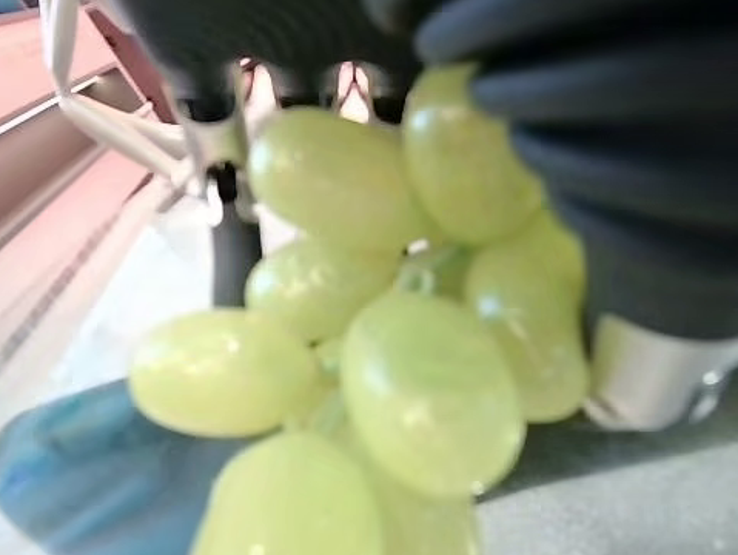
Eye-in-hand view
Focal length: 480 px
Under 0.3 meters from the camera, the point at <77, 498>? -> Yes.
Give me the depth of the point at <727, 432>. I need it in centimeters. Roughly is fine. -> 10 centimeters.
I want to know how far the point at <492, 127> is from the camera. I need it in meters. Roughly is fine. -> 0.08 meters.
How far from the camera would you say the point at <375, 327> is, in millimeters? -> 80 millimeters.
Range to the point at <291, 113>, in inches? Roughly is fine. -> 4 inches.
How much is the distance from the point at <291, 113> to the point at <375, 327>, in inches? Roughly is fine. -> 2 inches.
